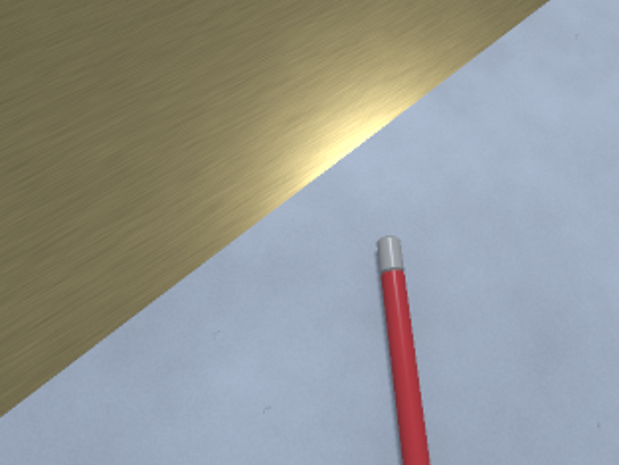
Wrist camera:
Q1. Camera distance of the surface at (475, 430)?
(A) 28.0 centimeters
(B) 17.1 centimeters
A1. (B)

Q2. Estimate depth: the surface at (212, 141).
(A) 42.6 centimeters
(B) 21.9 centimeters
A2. (B)

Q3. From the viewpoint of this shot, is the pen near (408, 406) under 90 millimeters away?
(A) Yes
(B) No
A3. (B)

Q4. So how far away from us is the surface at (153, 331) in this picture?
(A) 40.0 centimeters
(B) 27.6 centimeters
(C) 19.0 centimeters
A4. (C)

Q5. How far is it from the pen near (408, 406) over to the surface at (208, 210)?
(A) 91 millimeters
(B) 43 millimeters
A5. (A)

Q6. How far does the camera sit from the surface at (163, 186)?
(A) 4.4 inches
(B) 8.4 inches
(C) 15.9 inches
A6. (B)

